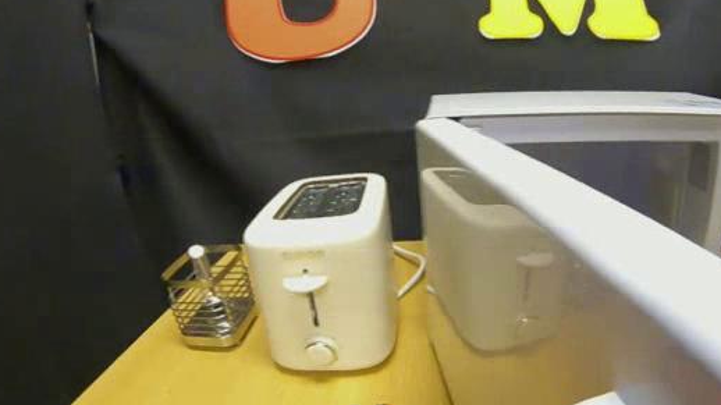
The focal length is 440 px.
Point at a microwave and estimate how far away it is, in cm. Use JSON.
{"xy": [695, 157], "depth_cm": 37.5}
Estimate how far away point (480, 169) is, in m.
0.21
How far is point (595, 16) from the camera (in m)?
0.63
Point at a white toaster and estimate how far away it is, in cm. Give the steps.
Position in the image: (318, 238)
Edges: (252, 282), (392, 267)
Apparent span = sqrt((392 - 252)^2 + (282 - 267)^2) = 141 px
Real span: about 11.5 cm
Depth = focal length * real span / apparent span = 440 * 11.5 / 141 = 35.9 cm
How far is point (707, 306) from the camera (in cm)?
7.9
